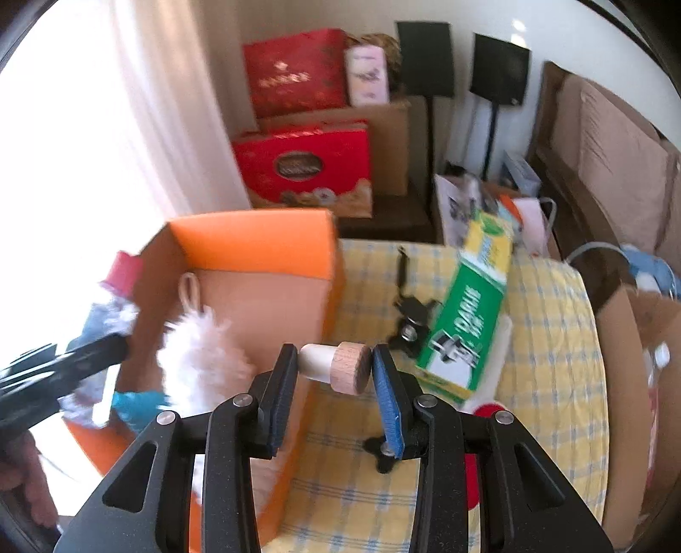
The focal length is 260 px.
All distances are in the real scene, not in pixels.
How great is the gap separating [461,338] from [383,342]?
0.265 ft

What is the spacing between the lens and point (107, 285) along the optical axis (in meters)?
0.12

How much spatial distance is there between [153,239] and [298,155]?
0.37 meters

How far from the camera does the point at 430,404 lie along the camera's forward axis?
0.248 feet

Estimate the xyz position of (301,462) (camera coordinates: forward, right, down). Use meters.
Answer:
(0.184, -0.032, 0.162)

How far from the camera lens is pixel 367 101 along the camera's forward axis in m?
0.54

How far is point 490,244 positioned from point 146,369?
44.4 centimetres

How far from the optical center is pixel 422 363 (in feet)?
0.63

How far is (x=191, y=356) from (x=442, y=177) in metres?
0.69

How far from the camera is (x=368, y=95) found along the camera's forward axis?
20.79 inches

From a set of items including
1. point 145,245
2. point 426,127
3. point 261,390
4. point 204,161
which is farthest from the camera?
point 426,127

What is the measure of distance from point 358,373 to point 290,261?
0.689ft

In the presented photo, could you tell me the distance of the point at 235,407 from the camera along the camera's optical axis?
72mm

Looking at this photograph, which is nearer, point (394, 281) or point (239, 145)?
point (394, 281)

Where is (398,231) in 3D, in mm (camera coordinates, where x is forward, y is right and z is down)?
(640, 146, -112)

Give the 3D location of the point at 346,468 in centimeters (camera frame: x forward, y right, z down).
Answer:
(17.9, 0.6, 16.2)

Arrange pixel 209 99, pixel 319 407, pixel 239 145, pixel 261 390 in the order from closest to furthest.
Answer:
1. pixel 261 390
2. pixel 319 407
3. pixel 209 99
4. pixel 239 145

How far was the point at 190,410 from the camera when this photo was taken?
0.16 meters

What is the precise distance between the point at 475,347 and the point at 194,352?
232mm

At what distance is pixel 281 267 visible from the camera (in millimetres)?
308

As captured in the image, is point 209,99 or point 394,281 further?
point 209,99

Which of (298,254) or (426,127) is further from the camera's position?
(426,127)

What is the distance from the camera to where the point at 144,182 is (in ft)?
0.89
